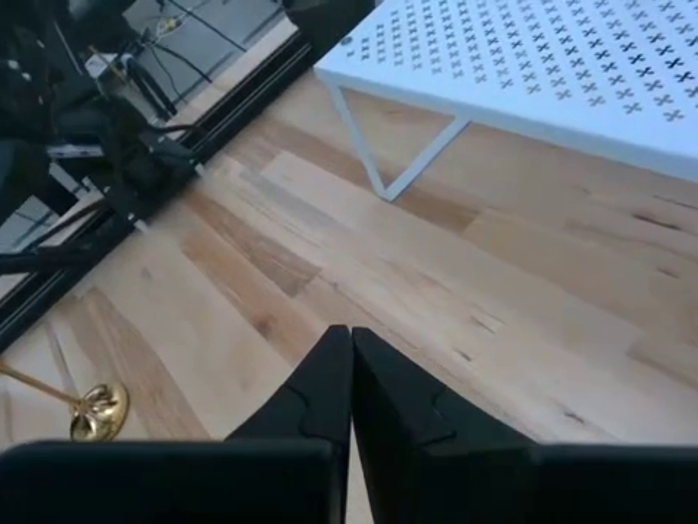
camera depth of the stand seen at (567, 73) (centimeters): 25
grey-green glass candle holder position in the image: Not in frame
